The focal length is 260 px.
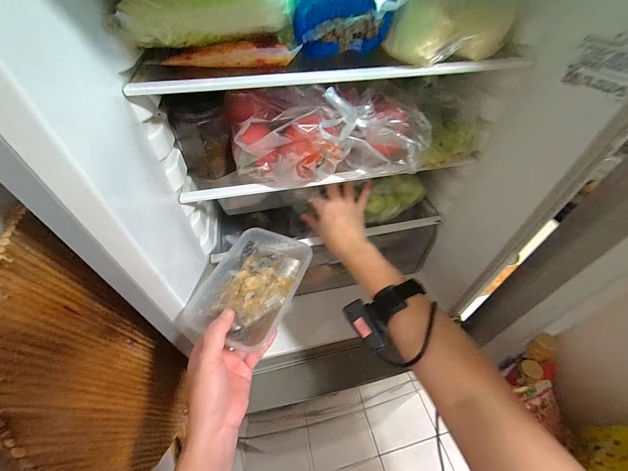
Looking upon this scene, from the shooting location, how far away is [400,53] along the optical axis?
279 millimetres

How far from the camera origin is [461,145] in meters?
0.364

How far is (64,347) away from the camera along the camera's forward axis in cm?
30.8

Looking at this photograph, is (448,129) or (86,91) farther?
(448,129)

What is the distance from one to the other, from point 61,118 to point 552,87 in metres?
0.452

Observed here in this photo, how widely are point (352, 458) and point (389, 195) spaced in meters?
1.283

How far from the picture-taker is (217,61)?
0.912 ft

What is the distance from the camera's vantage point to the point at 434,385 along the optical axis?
30.3 cm

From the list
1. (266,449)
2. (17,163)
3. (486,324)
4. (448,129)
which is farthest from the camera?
(266,449)

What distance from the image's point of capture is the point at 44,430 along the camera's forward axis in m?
0.267

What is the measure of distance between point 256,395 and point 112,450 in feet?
1.811

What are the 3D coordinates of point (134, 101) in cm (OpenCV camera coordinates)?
(-17.3, -12.9, 25.4)

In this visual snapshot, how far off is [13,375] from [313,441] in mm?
1266

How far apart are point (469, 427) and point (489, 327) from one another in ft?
0.907

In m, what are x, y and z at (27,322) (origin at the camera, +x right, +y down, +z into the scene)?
(-0.294, 0.089, 0.271)

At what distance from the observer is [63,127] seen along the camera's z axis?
0.171 metres

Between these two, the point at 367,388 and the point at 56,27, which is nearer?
the point at 56,27

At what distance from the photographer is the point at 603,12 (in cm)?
24.2

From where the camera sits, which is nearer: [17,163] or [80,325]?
[17,163]

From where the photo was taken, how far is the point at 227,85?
12.16 inches

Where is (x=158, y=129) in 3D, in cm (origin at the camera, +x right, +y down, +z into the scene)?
(-17.2, -11.8, 29.3)

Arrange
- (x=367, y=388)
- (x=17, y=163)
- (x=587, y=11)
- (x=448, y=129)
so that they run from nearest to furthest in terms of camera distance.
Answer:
1. (x=17, y=163)
2. (x=587, y=11)
3. (x=448, y=129)
4. (x=367, y=388)

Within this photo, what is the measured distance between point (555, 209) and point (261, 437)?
1.314m
